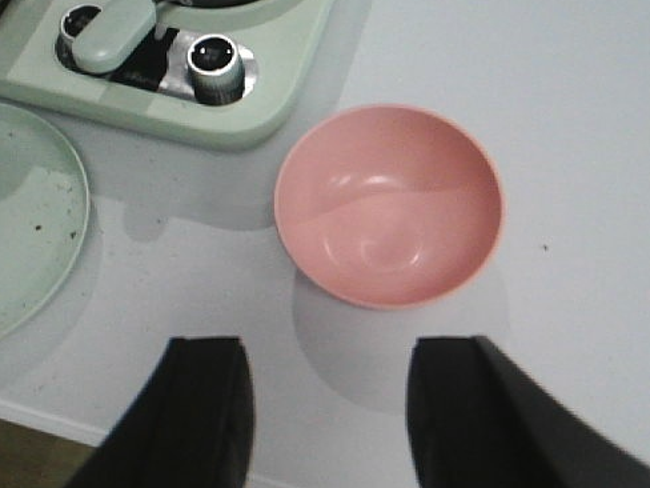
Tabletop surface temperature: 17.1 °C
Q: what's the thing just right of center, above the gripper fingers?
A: A pink bowl
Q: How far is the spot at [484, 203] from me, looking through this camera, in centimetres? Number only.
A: 40.0
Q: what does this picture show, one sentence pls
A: A wrist camera view of a pale table with an empty pink bowl, part of a green plate and part of a green appliance, with two dark gripper fingers in front.
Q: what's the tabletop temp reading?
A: The tabletop surface is at 17.1 °C.
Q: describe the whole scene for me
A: A pink bowl sits empty on a pale tabletop, with part of a light green plate at the left edge. At the top left is part of a light green appliance with dark-topped, silver-sided knobs. Two dark gripper fingers reach in from the bottom.
